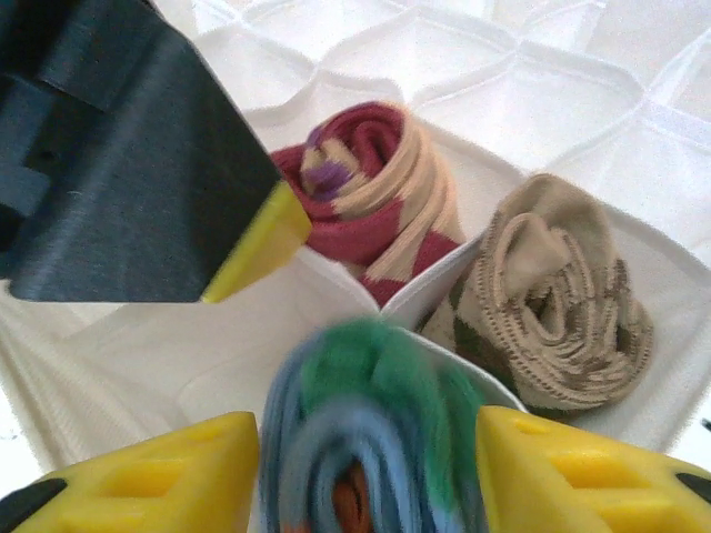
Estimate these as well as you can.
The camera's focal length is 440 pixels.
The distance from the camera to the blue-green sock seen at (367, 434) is 108 millimetres.
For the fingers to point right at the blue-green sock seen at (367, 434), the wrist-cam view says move down.
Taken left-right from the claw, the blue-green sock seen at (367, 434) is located 1 millimetre to the right.
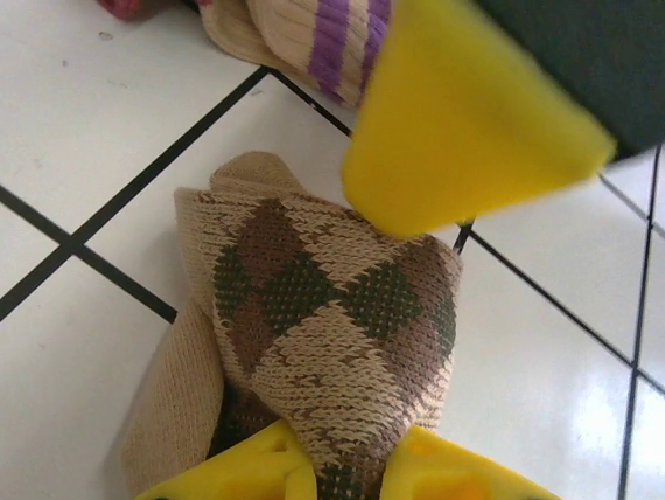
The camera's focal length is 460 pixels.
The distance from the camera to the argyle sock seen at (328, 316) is 81 millimetres.
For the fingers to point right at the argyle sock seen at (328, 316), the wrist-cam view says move up.
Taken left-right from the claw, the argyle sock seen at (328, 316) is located 1 millimetre to the left.
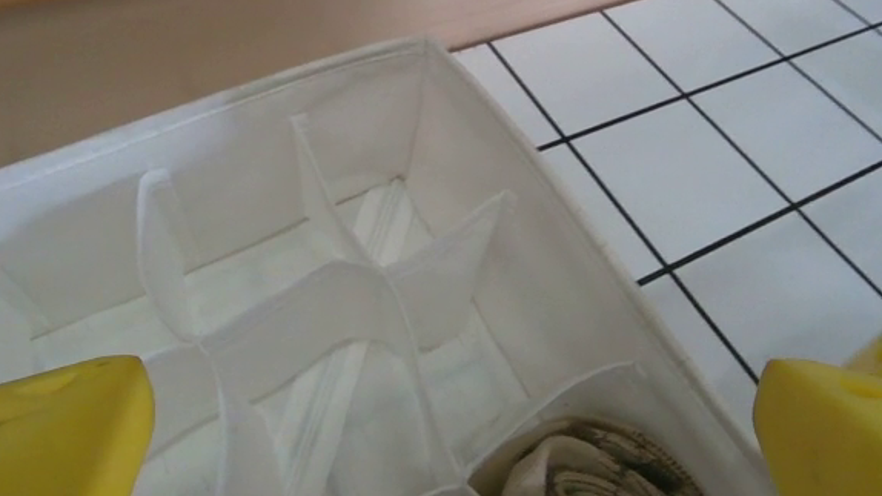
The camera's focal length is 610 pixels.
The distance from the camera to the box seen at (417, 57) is 269 millimetres.
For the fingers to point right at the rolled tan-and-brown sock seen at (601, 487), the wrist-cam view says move down.
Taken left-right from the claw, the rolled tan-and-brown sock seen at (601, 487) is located 45 millimetres to the right.
